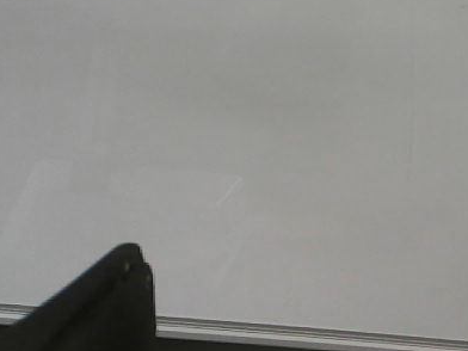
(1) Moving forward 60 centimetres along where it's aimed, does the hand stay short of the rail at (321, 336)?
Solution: No.
